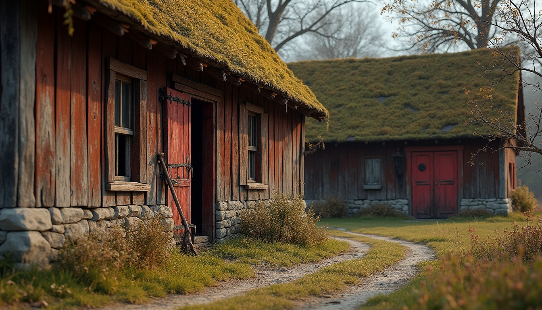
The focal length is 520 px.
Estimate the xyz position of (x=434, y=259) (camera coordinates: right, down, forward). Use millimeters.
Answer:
(3037, 1948, 9695)

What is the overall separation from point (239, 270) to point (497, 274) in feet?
15.2

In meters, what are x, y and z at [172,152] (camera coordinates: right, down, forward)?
(-1.64, -0.04, 8.67)

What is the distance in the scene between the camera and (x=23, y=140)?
566 centimetres

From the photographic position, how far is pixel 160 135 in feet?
27.5

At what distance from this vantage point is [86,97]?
6.67m

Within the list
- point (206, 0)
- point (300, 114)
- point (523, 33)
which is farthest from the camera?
point (300, 114)

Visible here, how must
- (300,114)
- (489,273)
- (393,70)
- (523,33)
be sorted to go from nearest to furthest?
(489,273) → (523,33) → (300,114) → (393,70)

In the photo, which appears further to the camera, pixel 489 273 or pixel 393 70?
pixel 393 70

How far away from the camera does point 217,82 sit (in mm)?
10211

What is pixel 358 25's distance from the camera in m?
41.2

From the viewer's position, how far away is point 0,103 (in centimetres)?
568

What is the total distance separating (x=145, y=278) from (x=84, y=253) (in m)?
0.92

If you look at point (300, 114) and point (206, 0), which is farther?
point (300, 114)

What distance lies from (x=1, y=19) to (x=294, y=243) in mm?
6857

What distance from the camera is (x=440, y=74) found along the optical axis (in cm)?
2353

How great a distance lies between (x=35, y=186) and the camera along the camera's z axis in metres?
5.80

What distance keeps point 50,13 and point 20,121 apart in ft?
4.39

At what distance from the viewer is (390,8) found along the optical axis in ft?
35.2

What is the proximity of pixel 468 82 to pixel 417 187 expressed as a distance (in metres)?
5.18

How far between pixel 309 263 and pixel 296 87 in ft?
18.0

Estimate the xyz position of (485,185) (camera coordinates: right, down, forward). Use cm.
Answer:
(827, 119, 2006)
